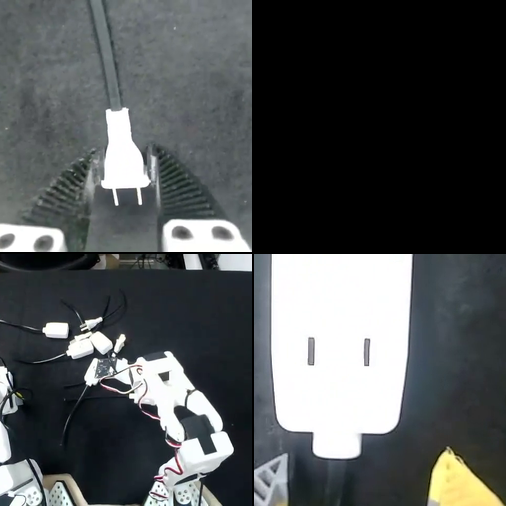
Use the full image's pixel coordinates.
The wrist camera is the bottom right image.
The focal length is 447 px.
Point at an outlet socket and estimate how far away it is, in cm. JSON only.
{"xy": [340, 317], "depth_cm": 8.9}
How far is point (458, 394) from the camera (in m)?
0.112
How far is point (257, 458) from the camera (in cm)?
12.0
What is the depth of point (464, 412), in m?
0.112
